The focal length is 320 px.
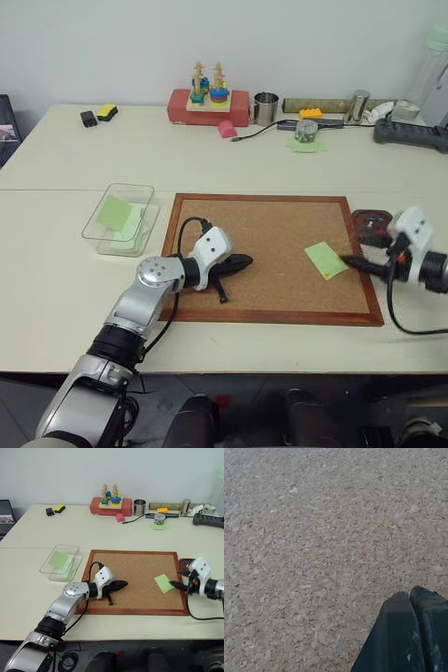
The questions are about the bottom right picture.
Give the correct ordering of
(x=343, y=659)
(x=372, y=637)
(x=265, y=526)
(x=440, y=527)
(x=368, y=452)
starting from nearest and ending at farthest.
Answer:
(x=372, y=637)
(x=343, y=659)
(x=440, y=527)
(x=265, y=526)
(x=368, y=452)

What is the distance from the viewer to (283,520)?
0.487ft

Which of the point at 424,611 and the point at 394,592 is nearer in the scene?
the point at 424,611

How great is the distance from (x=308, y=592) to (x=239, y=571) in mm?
32

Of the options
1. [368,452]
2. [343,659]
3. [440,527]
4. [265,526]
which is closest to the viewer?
[343,659]

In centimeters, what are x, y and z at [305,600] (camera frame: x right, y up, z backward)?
(-1.1, -1.5, -11.5)

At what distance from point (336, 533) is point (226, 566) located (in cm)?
4.7

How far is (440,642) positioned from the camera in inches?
2.47

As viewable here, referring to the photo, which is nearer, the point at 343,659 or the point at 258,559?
the point at 343,659

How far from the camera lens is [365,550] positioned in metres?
0.126

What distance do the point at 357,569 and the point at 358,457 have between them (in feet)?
0.266

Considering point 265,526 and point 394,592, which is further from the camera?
point 265,526

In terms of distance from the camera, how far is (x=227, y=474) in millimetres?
185

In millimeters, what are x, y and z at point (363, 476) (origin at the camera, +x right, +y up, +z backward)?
(14, 43, -161)

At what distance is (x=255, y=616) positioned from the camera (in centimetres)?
11.5

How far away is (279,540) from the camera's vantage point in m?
0.140

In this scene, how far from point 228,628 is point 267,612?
0.046 ft

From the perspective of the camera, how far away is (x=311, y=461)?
0.589ft

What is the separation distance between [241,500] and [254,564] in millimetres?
47

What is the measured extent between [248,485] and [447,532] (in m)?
0.107

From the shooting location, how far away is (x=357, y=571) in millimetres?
120

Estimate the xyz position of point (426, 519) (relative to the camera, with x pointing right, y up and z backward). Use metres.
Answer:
(0.039, 0.017, -0.132)

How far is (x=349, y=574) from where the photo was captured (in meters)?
0.120
